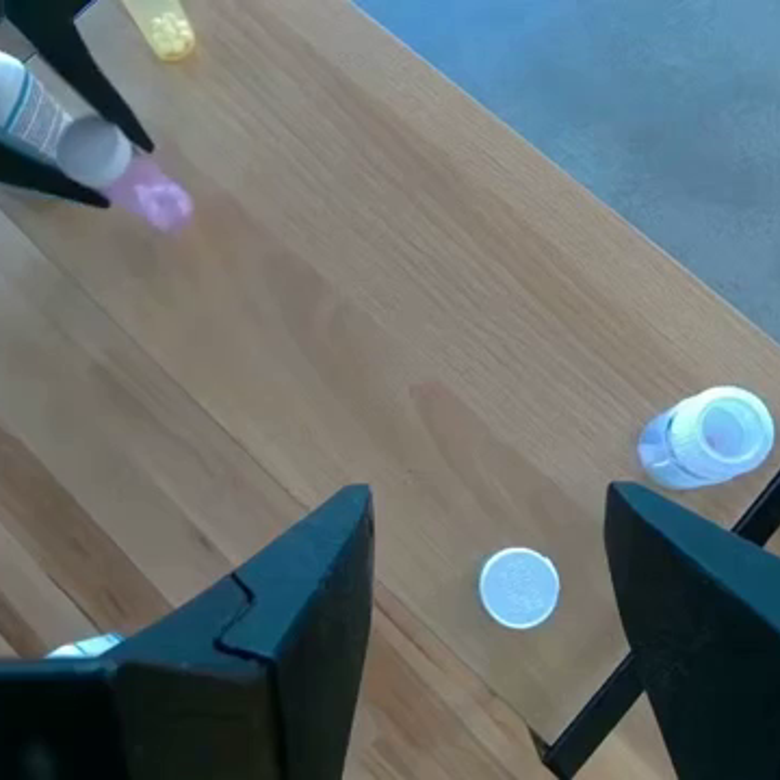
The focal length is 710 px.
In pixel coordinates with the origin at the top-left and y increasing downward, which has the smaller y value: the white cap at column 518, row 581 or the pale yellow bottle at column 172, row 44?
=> the pale yellow bottle
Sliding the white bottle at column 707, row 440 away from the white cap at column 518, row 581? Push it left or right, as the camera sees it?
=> right
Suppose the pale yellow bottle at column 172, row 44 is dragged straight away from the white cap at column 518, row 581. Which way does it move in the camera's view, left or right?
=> left
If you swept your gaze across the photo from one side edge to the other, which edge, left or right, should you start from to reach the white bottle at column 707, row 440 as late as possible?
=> left
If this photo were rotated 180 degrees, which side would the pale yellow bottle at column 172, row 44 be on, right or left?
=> right
